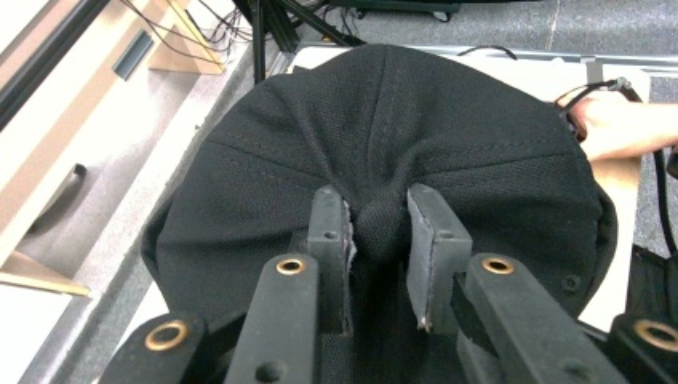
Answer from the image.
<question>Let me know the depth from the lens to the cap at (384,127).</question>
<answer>0.12 metres</answer>
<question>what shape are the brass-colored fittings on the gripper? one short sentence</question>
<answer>They are round rings.</answer>
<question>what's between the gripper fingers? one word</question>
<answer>Cap</answer>
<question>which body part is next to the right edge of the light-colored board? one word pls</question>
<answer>Hand</answer>
